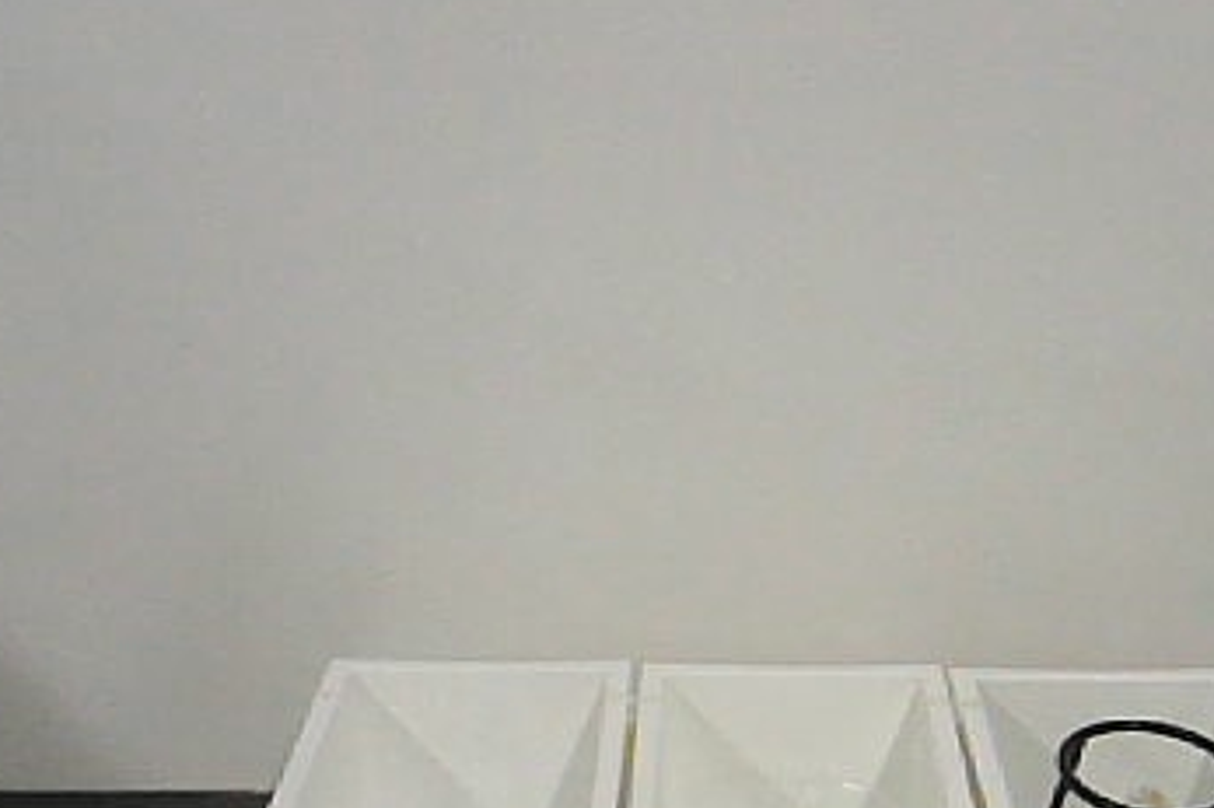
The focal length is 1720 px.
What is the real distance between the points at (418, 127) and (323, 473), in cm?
18.6
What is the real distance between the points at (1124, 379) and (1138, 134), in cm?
12.1
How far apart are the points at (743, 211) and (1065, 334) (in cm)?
17.3
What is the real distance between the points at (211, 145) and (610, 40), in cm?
20.1
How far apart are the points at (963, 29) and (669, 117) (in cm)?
14.4
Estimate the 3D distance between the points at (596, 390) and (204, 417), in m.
0.202
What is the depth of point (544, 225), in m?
0.847
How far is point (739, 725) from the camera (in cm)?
87.9
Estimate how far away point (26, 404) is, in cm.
89.0
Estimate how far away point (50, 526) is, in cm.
91.7
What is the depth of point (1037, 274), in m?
0.855
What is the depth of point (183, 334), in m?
0.869
